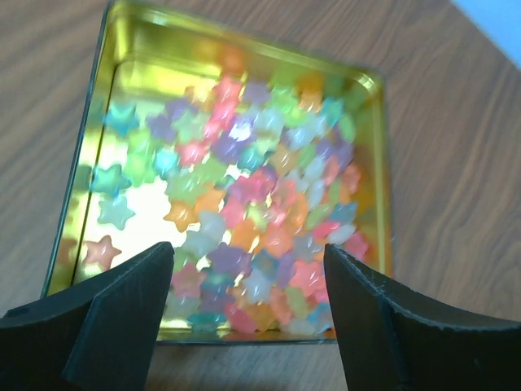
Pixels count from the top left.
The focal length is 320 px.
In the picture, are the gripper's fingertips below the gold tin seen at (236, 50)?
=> yes
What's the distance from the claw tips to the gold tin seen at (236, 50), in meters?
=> approximately 0.133 meters
